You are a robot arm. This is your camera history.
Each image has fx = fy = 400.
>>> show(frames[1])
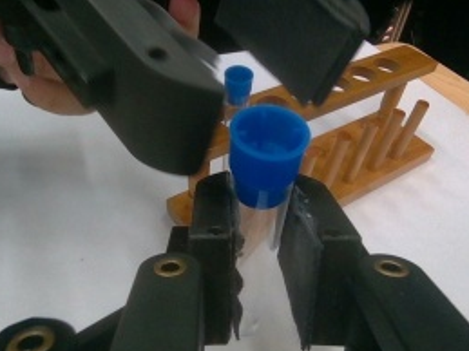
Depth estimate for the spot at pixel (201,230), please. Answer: around 2.9 inches
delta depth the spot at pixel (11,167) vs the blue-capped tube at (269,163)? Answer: around 10.2 inches
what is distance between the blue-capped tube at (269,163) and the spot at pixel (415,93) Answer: around 18.0 inches
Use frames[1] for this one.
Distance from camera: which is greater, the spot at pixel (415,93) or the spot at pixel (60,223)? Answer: the spot at pixel (415,93)
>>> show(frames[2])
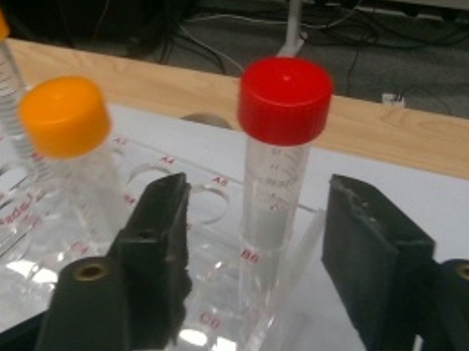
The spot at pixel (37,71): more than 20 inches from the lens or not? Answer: no
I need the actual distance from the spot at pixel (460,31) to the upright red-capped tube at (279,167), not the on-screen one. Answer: around 80.0 inches
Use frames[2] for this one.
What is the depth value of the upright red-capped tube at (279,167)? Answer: around 3.8 inches
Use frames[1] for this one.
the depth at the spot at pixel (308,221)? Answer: around 3.2 inches
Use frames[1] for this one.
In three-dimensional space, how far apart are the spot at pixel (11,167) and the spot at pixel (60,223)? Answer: around 3.2 inches
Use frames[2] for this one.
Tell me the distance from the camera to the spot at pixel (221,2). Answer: around 79.1 inches
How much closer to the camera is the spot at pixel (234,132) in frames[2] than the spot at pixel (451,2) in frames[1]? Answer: 41.6 inches
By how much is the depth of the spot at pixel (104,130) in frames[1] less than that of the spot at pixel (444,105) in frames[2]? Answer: 40.0 inches
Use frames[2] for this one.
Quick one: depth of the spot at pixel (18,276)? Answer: around 5.0 inches
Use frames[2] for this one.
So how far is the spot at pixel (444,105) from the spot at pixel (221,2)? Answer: around 46.8 inches
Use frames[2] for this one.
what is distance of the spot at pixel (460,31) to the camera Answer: around 69.6 inches
